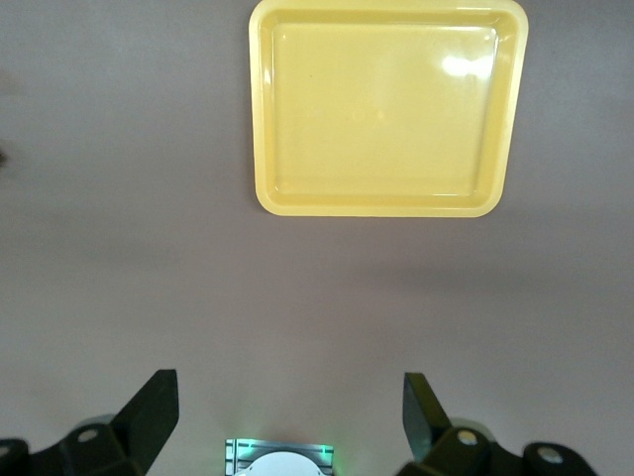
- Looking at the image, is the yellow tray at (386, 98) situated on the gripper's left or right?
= right
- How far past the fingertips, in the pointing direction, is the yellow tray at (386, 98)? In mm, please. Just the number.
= 365
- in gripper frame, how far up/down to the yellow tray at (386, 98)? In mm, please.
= 204 up
